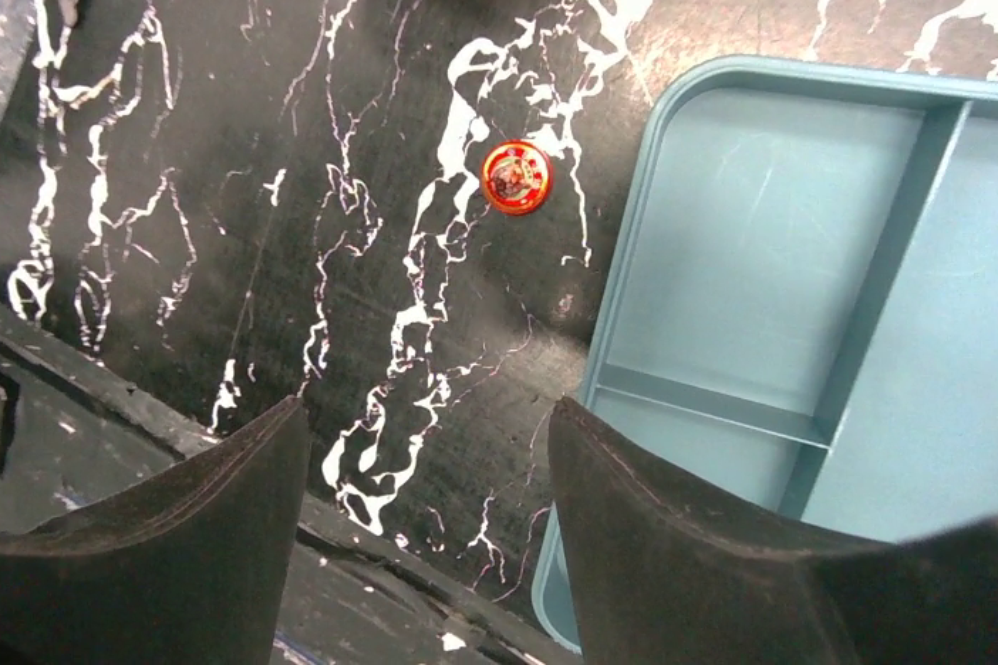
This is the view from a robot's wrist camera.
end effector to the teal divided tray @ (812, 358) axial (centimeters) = 4.4
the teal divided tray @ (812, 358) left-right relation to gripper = right
